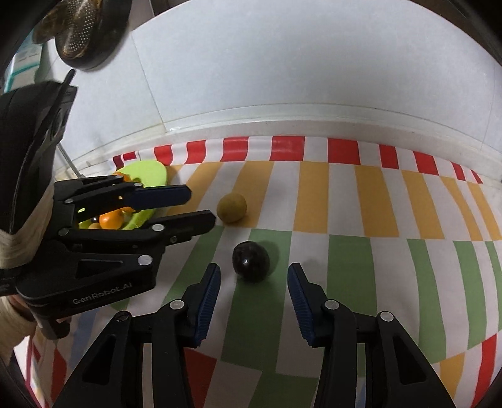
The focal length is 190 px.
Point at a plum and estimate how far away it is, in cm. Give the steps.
Position in the image: (250, 260)
Endpoints: (251, 240), (251, 282)
Apparent size = 282 − 240 = 42 px
Actual size ≈ 3.1 cm
Distance = focal length × actual size / apparent size = 190 × 3.1 / 42 = 14.0 cm
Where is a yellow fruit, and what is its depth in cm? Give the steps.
Position in the image: (232, 208)
Endpoints: (224, 196), (239, 221)
Apparent size = √((239 − 224)² + (221 − 196)²) = 29 px
Actual size ≈ 2.7 cm
Distance = focal length × actual size / apparent size = 190 × 2.7 / 29 = 17.7 cm
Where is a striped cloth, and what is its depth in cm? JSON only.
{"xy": [345, 267], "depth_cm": 13.4}
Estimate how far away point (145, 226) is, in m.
0.102
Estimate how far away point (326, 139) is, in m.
0.227
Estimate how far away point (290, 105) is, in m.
0.223
